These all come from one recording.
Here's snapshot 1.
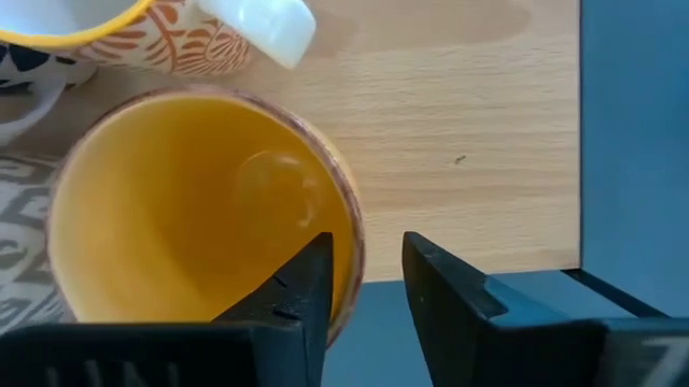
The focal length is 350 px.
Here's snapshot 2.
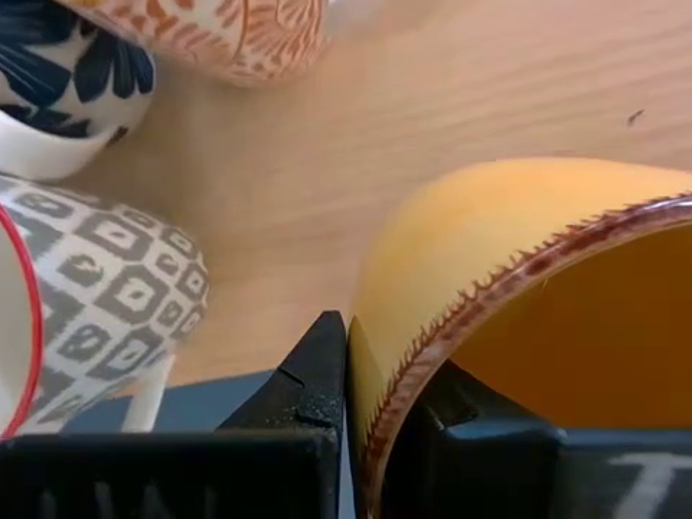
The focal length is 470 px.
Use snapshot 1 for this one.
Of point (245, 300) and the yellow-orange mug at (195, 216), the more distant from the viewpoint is the yellow-orange mug at (195, 216).
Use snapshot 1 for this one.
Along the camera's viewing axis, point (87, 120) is 19.3 cm out.
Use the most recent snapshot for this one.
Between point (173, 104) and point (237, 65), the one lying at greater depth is point (173, 104).
